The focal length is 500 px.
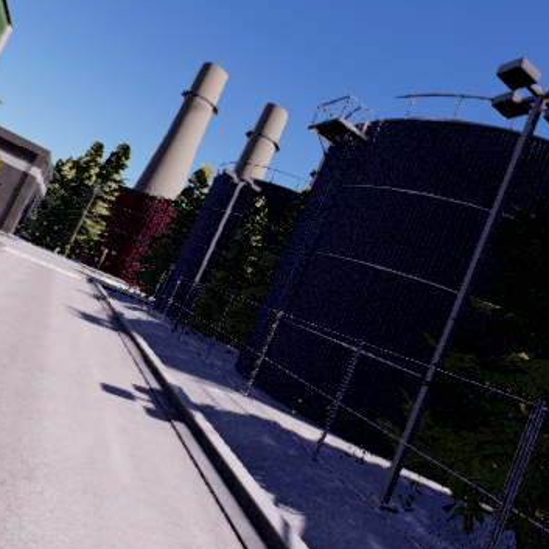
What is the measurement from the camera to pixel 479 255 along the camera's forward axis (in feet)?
35.5

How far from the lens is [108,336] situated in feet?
60.1

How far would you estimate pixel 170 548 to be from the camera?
5591 millimetres

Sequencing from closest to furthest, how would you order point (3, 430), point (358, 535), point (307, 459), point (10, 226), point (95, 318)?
point (3, 430)
point (358, 535)
point (307, 459)
point (95, 318)
point (10, 226)

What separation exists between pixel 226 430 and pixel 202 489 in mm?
4658

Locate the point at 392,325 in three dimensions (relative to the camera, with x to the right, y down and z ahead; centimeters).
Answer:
(420, 180, 1717)

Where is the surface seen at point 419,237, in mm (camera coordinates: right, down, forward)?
(5264, -1340, 17645)

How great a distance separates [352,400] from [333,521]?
29.1 ft

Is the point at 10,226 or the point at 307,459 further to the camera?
the point at 10,226

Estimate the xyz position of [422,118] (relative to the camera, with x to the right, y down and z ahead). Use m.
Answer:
(5.81, -6.04, 19.12)

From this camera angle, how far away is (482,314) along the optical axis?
1625cm

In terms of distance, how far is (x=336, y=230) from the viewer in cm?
2022

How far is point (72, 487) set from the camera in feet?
20.0

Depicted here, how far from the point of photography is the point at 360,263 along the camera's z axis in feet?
61.1

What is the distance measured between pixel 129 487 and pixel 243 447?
15.9 ft

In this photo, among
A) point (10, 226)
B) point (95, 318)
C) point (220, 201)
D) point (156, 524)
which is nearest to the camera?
point (156, 524)

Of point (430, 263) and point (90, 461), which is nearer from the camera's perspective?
point (90, 461)

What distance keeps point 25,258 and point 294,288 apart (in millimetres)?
26105

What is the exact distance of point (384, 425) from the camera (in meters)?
11.4

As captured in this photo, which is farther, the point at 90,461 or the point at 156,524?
the point at 90,461

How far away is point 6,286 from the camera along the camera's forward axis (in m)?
20.1

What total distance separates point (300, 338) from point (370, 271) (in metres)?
3.78

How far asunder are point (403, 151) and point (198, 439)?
13938mm
